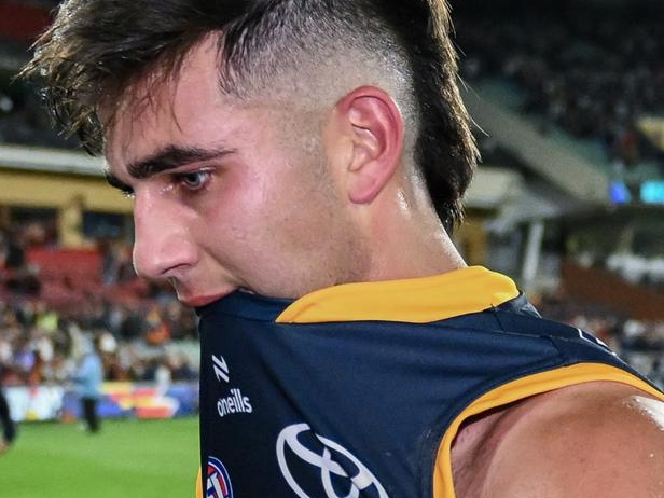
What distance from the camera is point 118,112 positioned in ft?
4.86

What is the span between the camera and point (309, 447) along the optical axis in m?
1.36

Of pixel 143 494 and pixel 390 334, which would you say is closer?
pixel 390 334

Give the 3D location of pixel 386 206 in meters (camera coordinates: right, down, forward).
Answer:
(0.06, -0.05, 1.47)

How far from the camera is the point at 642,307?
45.8 meters

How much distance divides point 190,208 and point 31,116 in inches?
1594

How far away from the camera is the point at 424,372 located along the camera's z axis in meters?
1.31

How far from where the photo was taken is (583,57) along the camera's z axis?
5460 centimetres

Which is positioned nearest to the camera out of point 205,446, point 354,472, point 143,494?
point 354,472

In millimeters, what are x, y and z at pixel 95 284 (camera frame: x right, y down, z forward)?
(-6370, 942, 35134)

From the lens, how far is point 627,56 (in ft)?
179

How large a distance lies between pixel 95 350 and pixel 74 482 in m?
9.69

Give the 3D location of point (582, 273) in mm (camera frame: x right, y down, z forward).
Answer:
(9154, 886, 47347)

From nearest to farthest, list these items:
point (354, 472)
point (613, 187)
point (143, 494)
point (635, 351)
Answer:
point (354, 472) → point (143, 494) → point (635, 351) → point (613, 187)

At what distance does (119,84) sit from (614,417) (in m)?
0.66

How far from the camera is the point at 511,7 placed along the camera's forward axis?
187ft

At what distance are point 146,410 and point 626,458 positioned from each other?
2618 cm

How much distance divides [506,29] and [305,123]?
5466 cm

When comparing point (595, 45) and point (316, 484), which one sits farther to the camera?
point (595, 45)

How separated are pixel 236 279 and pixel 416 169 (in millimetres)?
266

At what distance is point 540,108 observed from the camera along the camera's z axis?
164 feet

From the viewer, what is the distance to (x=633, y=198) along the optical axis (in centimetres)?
4711

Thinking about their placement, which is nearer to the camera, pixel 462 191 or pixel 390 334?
pixel 390 334
